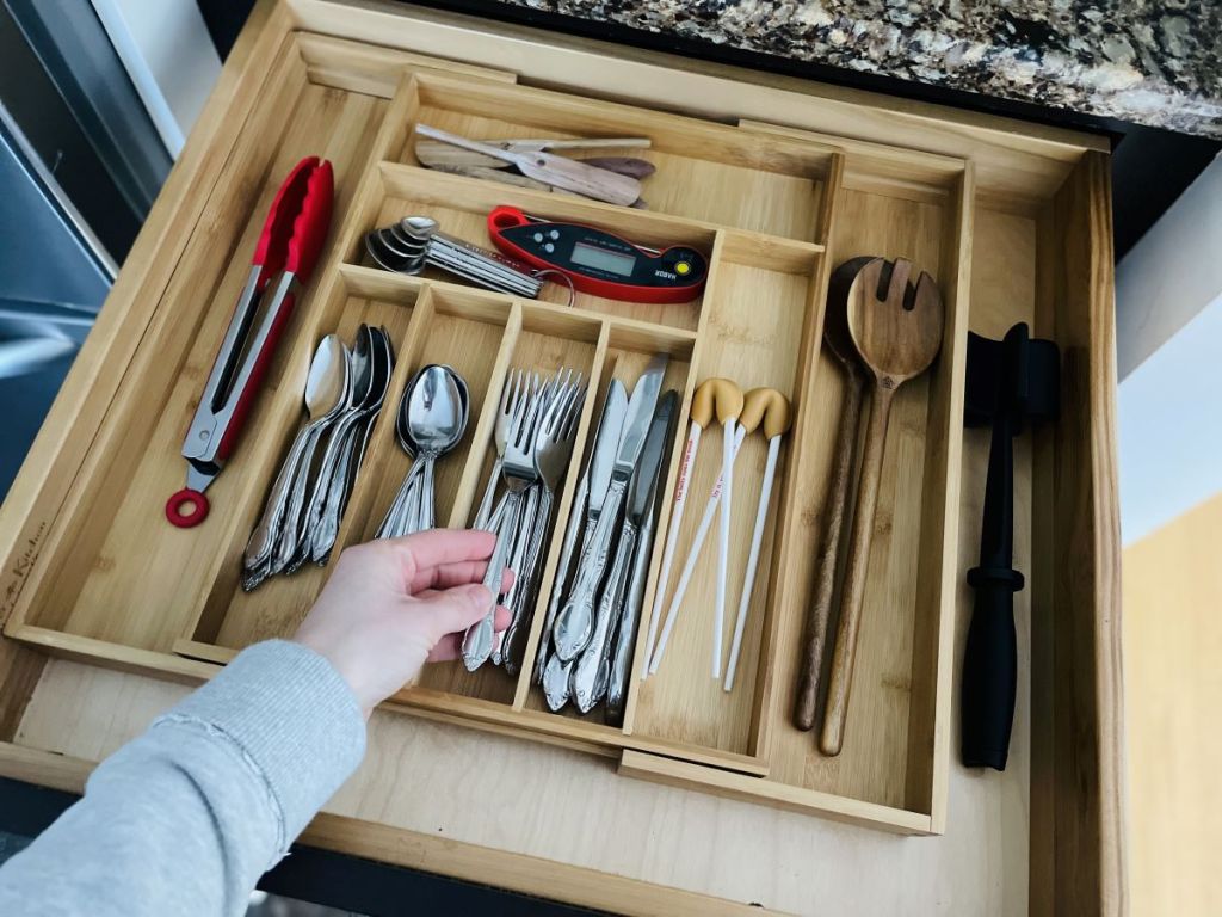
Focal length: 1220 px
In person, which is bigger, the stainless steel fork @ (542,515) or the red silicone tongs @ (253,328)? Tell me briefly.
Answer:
Going with the red silicone tongs.
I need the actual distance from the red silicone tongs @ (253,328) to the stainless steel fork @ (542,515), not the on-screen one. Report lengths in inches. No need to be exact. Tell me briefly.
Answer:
Straight line: 9 in.
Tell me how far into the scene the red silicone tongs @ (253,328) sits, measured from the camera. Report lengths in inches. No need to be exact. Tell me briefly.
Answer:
32 in.
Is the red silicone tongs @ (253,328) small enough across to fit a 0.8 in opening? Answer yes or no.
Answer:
no
